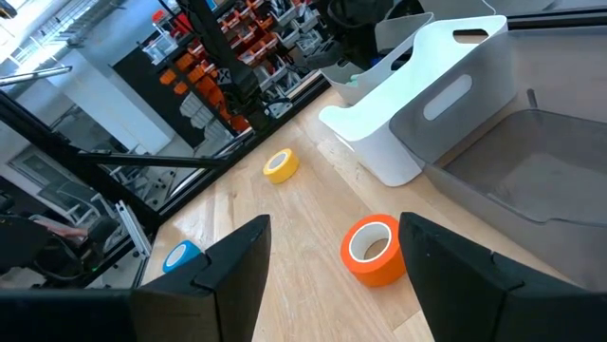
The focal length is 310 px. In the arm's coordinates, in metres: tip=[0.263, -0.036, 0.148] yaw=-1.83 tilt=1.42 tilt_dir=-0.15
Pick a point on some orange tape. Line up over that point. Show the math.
Orange tape: at (376, 271)
Going straight down, the gripper lands: below the picture
Gap right in the picture ≈ -0.038 m
Gap up in the picture ≈ 0.091 m
Picture right, in the arm's axes = (cos(yaw), sin(yaw)) = (cos(-1.83), sin(-1.83)) = (-0.256, -0.967)
Picture up, in the arm's axes = (-sin(yaw), cos(yaw)) = (0.967, -0.256)
Move = gap right × picture right + gap up × picture up = -0.038 × (-0.256, -0.967) + 0.091 × (0.967, -0.256) = (0.098, 0.013) m
Target = tip + move = (0.263, -0.036) + (0.098, 0.013) = (0.361, -0.023) m
Length of the move = √(0.098² + 0.013²) = 0.099 m
Lined up already (within 0.02 m)? 0.099 ≥ 0.02, so no
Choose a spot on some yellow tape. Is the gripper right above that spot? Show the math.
Yellow tape: at (281, 165)
Going straight down, the gripper lands: below the picture
Gap right in the picture ≈ -0.150 m
Gap up in the picture ≈ 0.359 m
Picture right, in the arm's axes = (cos(yaw), sin(yaw)) = (cos(-1.83), sin(-1.83)) = (-0.256, -0.967)
Picture up, in the arm's axes = (-sin(yaw), cos(yaw)) = (0.967, -0.256)
Move = gap right × picture right + gap up × picture up = -0.150 × (-0.256, -0.967) + 0.359 × (0.967, -0.256) = (0.386, 0.053) m
Target = tip + move = (0.263, -0.036) + (0.386, 0.053) = (0.649, 0.017) m
Length of the move = √(0.386² + 0.053²) = 0.390 m
Lined up (within 0.02 m)? 0.390 ≥ 0.02, so no
